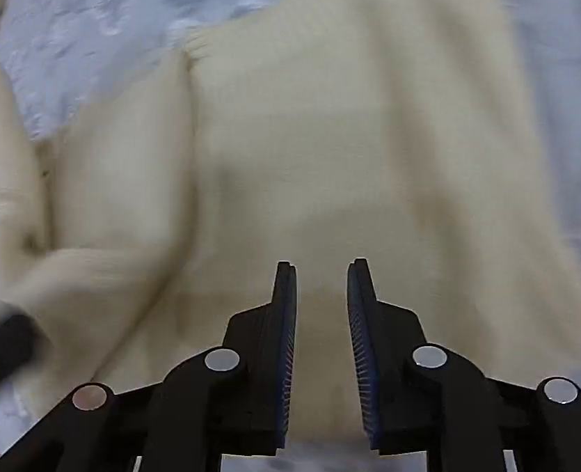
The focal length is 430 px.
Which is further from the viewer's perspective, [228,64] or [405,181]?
[228,64]

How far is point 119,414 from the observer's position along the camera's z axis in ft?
0.240

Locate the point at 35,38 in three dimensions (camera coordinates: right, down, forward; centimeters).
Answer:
(-40.8, -28.9, 53.8)

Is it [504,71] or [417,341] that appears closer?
[417,341]

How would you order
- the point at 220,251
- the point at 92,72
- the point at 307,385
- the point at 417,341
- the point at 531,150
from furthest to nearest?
1. the point at 92,72
2. the point at 220,251
3. the point at 307,385
4. the point at 531,150
5. the point at 417,341

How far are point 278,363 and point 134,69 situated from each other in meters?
0.335

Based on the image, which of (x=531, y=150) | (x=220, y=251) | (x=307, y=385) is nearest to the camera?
(x=531, y=150)

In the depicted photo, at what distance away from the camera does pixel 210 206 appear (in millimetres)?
240

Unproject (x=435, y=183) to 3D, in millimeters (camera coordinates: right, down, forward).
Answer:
(62, -22, 177)

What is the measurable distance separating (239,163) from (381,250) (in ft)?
0.313

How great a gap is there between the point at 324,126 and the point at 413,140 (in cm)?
4.8

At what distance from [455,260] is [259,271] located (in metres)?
0.096

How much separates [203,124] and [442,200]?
0.498 feet

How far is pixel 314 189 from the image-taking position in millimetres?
208

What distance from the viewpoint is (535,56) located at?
0.169 m

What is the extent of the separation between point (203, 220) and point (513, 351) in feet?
0.565

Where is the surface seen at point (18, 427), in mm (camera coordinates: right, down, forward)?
(-280, 209, 351)

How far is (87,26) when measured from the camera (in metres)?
0.432

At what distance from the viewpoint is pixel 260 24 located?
248 mm

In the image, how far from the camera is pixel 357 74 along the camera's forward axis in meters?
0.201

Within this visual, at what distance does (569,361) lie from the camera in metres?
0.141

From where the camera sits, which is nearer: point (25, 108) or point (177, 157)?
point (177, 157)

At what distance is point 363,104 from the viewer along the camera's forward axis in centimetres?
19.8
